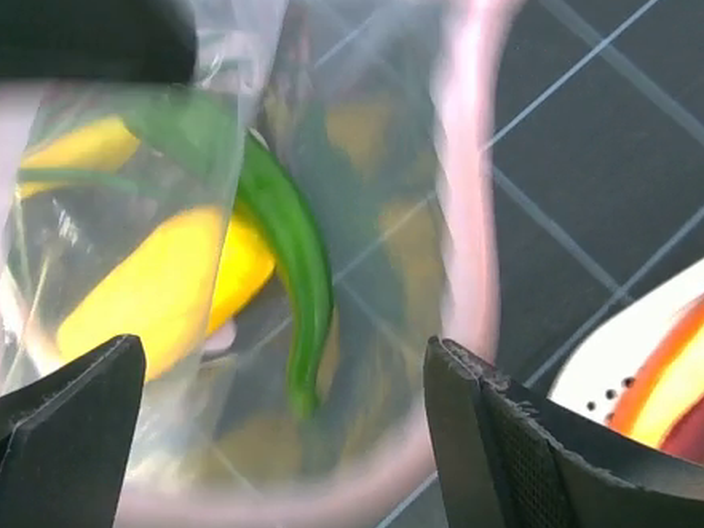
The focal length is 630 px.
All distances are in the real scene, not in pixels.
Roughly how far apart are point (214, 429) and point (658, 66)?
1.088 feet

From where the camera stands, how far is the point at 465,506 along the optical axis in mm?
118

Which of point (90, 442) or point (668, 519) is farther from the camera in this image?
point (90, 442)

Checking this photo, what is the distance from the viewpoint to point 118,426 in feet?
0.408

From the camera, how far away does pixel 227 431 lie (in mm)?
314

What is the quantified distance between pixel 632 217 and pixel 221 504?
0.891 feet

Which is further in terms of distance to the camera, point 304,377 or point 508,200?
point 508,200

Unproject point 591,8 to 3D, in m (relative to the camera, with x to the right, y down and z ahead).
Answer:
(0.144, -0.155, 0.396)

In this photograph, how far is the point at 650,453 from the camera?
85 mm

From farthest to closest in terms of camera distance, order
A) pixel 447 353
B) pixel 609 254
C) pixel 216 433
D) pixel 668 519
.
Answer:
1. pixel 609 254
2. pixel 216 433
3. pixel 447 353
4. pixel 668 519

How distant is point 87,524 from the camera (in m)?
0.105

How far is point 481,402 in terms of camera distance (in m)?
0.110

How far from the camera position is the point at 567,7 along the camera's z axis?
0.395 metres

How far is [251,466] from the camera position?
0.311 meters

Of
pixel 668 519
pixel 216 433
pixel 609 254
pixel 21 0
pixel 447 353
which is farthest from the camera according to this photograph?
pixel 609 254

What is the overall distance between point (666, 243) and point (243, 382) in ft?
0.801

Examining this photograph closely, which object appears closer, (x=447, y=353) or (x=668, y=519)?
(x=668, y=519)

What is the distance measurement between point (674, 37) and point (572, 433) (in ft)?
1.248

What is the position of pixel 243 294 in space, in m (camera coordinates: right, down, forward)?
(-0.052, 0.015, 0.296)

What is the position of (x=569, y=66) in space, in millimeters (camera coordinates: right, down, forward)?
(127, -117, 384)

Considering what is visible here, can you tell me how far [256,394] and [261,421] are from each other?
1.4cm

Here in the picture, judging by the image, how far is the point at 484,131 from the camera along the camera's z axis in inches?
14.52

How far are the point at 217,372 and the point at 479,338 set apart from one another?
13.9 centimetres
